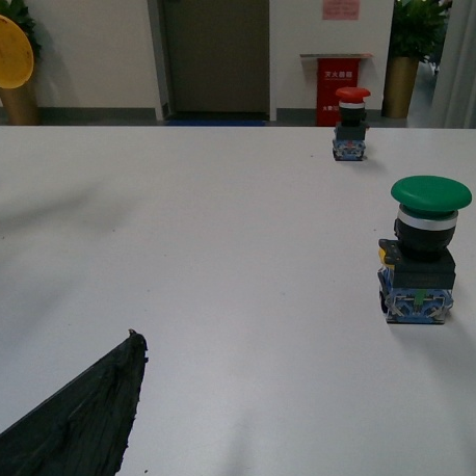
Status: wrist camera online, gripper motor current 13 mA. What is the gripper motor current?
The gripper motor current is 13 mA.
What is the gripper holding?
The gripper doesn't appear to be holding anything.
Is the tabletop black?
No, it's white.
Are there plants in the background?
Yes, there are.
Is the spot at (x=351, y=143) left or right of the gripper, and by how much (inches)?
Right: 2.9 inches
I'm aiming for the yellow button at (x=0, y=49): left or right from here?
Left
